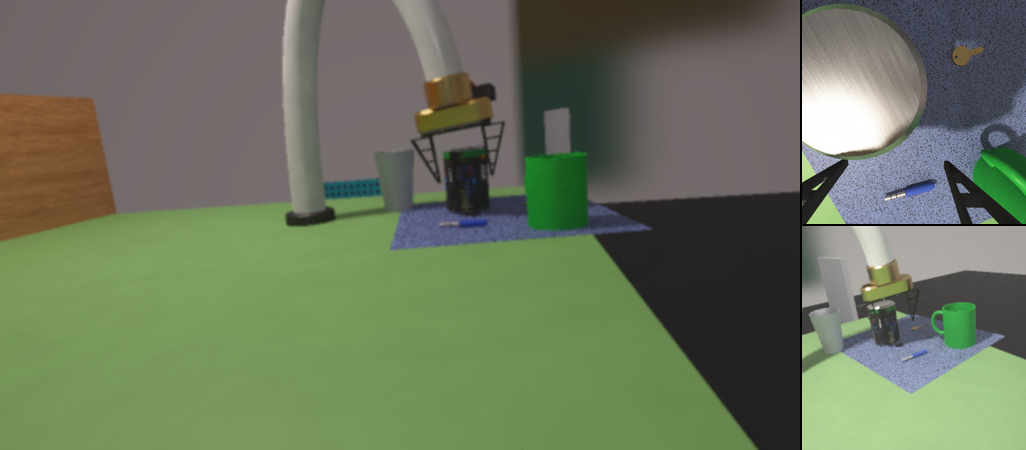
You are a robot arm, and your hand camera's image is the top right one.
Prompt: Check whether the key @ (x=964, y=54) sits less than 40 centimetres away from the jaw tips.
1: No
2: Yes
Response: 2

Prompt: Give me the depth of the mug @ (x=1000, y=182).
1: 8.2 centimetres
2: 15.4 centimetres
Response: 2

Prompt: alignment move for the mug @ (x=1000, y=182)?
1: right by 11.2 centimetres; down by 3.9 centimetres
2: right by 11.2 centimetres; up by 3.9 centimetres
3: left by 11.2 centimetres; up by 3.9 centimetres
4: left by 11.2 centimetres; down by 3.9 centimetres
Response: 1

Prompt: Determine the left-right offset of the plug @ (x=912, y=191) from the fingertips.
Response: right by 1.3 centimetres

